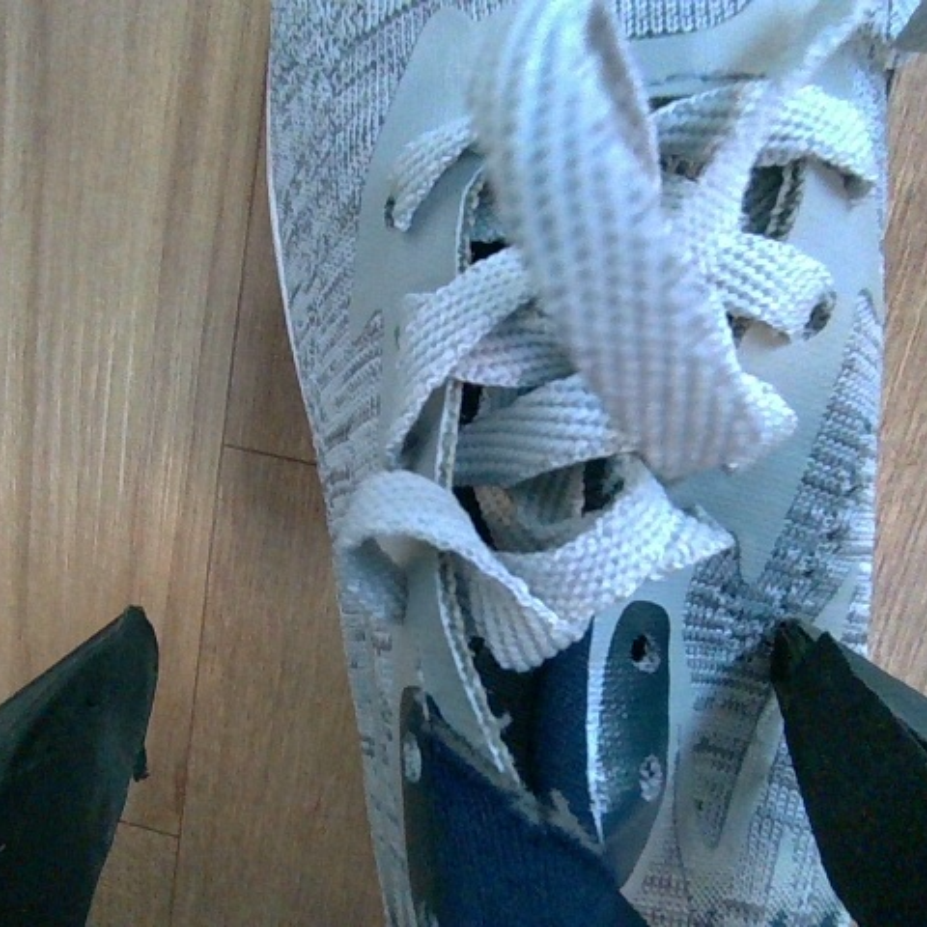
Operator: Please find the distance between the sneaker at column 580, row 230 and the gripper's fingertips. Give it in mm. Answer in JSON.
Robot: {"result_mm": 60}
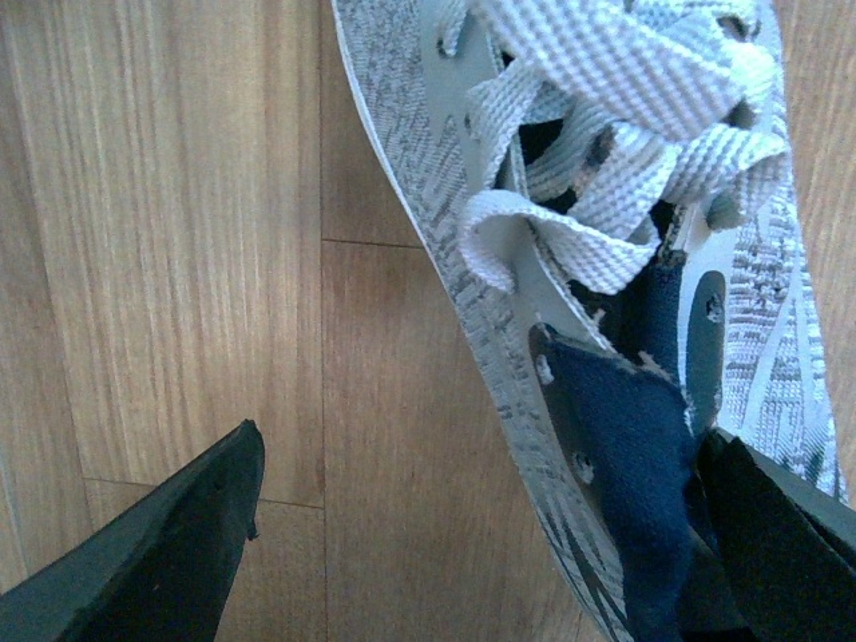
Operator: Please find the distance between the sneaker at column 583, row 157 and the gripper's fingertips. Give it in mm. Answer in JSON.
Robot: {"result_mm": 55}
